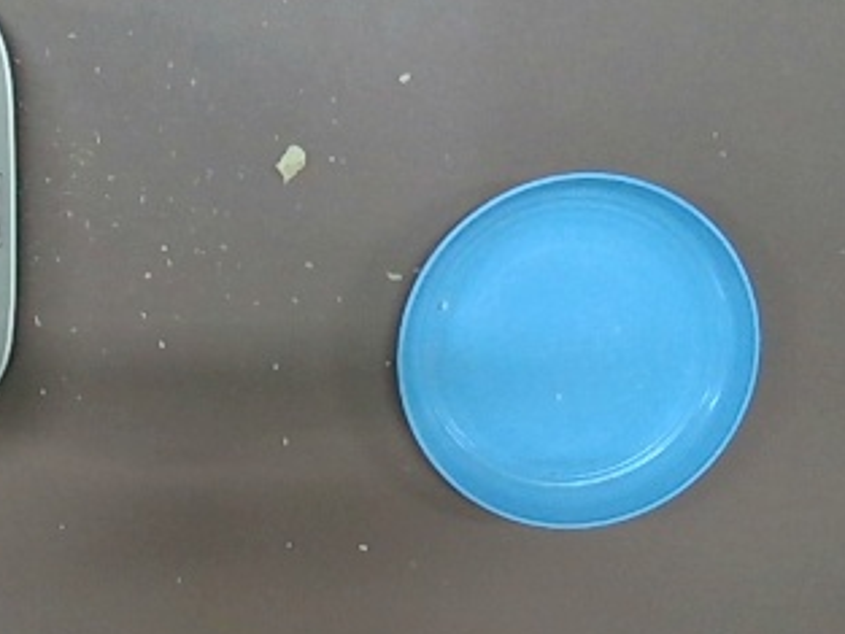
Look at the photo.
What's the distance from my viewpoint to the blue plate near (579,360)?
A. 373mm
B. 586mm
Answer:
B. 586mm
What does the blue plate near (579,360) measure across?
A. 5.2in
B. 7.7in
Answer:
B. 7.7in
